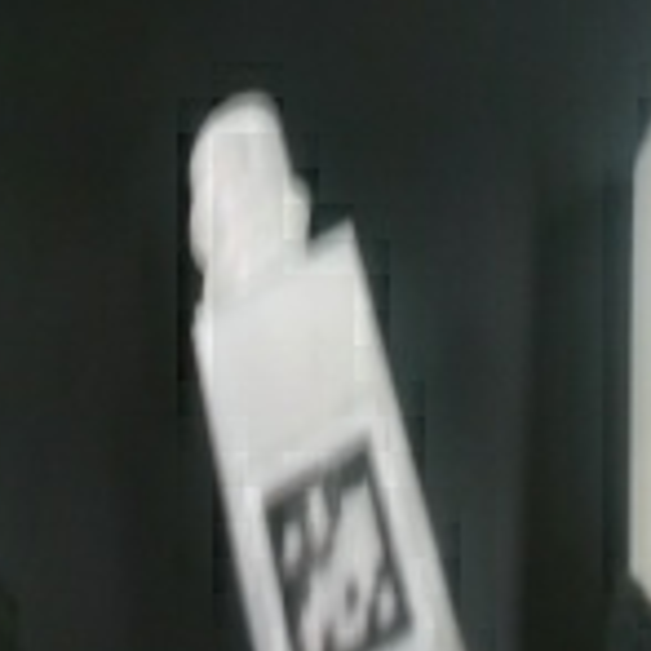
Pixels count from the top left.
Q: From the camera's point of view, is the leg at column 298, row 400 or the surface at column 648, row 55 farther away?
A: The farther one is the surface at column 648, row 55.
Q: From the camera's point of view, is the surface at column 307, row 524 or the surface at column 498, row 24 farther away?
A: The farther one is the surface at column 498, row 24.
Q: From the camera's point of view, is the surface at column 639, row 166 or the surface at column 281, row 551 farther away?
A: The farther one is the surface at column 639, row 166.
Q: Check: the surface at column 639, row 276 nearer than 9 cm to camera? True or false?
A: False.
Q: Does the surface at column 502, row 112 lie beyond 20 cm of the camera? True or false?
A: False.
